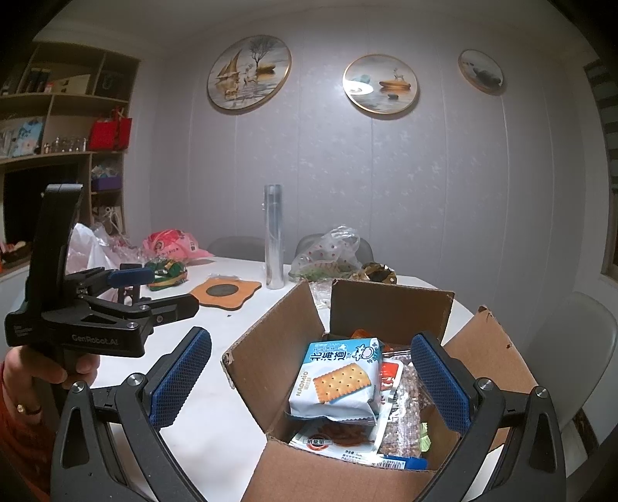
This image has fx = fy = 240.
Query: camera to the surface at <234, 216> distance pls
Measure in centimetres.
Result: roughly 126.1 cm
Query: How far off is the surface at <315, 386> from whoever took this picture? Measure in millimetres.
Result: roughly 164 mm
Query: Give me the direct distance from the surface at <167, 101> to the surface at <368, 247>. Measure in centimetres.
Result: roughly 171.9 cm
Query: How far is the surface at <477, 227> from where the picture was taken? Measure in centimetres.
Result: roughly 104.1 cm
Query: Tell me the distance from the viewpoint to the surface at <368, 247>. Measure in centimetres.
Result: roughly 119.9 cm
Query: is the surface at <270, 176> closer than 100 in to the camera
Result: yes
